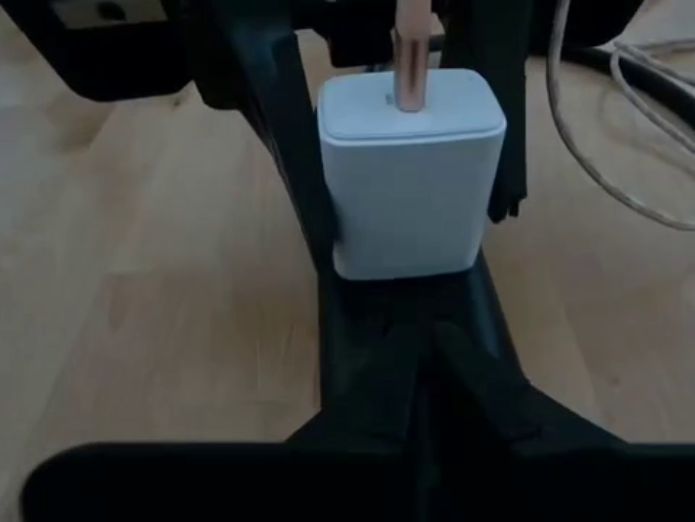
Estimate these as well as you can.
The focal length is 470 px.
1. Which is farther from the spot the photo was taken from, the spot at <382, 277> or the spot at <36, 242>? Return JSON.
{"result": "spot at <36, 242>"}
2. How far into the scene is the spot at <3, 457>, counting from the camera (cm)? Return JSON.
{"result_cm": 14.3}
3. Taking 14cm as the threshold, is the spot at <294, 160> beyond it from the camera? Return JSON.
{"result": false}
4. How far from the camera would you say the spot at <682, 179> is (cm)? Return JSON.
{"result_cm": 19.3}
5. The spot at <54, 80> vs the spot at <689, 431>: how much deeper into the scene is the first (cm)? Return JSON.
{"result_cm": 18.6}
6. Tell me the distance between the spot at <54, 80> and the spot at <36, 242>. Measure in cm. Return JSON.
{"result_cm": 15.9}
